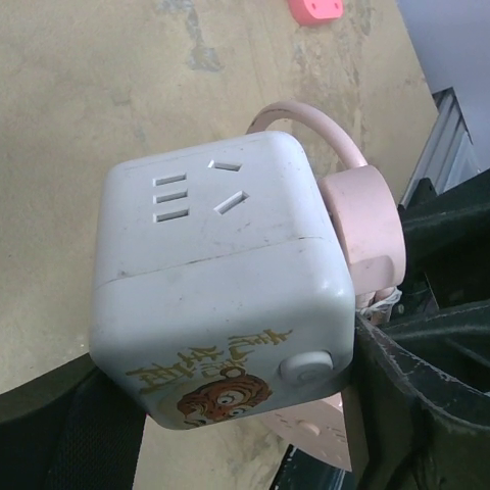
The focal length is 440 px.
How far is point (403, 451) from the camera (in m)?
0.090
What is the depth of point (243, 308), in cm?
9.1
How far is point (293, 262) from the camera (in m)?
0.094
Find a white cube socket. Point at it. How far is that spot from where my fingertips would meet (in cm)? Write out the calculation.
Where the fingertips would meet: at (254, 320), depth ≈ 14.8 cm
White cube socket: at (222, 341), depth ≈ 9.5 cm
Forward = object depth - fingertip depth = 9.5 - 14.8 = -5.3 cm
Right of the fingertips ≈ -0.4 cm
Down from the fingertips ≈ -0.4 cm
Straight-line distance = √(forward² + right² + down²) = √((-5.3)² + (-0.4)² + (-0.4)²) = 5.3 cm
